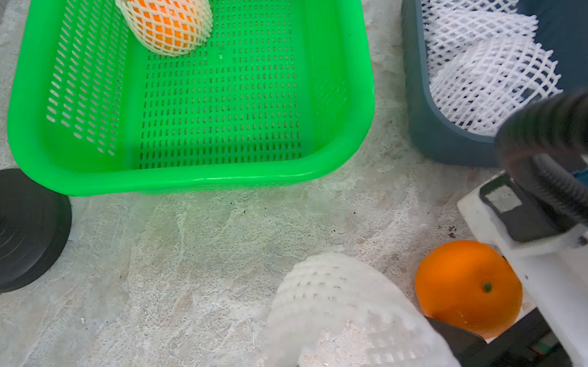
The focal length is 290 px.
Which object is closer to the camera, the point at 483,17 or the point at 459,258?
the point at 459,258

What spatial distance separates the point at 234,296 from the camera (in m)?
0.257

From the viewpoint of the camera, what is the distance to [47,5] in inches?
9.87

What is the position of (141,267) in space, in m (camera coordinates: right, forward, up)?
(-0.142, 0.266, -0.074)

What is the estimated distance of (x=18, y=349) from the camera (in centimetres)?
24.2

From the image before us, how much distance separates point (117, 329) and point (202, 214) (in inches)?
4.71

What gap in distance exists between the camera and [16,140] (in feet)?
0.674

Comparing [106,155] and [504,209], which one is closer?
[504,209]

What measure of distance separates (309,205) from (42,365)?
0.882 ft

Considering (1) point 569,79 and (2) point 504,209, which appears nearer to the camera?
(2) point 504,209

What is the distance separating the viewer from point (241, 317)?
250mm

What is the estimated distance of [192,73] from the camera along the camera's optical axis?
33.8 centimetres

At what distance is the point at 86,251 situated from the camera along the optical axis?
27.2 centimetres

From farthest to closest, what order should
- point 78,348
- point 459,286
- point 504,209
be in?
1. point 78,348
2. point 459,286
3. point 504,209

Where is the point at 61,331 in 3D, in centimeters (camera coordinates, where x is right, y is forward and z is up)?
(-20.7, 24.7, -12.3)

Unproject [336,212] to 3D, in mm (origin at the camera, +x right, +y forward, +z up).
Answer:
(41, 283, -27)

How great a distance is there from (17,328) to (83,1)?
0.938 ft

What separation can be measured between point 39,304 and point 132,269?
8.7 centimetres

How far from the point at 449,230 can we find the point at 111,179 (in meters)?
0.284

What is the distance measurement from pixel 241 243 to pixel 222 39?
0.226 m

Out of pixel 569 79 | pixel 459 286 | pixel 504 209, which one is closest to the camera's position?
pixel 504 209

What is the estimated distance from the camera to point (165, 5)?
0.286 meters

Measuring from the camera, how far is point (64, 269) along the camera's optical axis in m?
0.266
